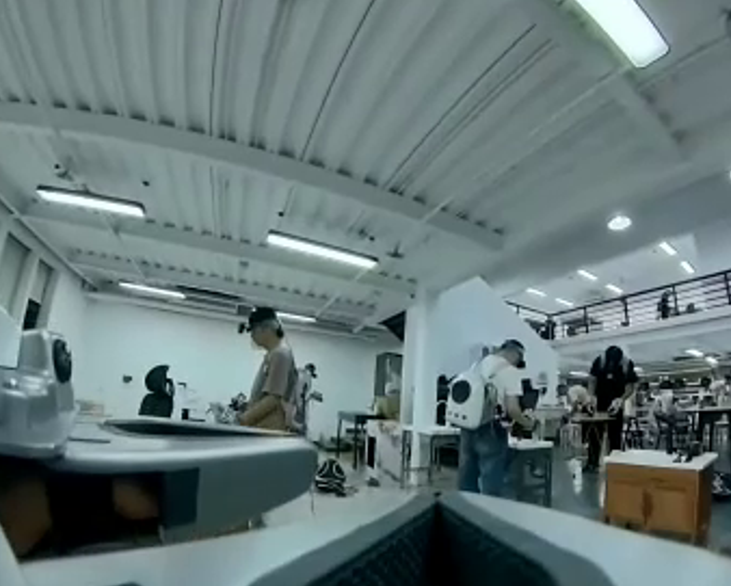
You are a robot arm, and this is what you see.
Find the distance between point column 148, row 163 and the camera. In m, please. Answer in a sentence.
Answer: Point column 148, row 163 sits about 2.8 m away.
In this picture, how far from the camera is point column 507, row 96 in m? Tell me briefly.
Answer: Looks like 1.8 m.
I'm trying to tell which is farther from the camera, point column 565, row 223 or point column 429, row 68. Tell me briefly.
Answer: Point column 565, row 223, by depth.
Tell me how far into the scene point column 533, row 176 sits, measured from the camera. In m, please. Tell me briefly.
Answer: 2.4 m or so.
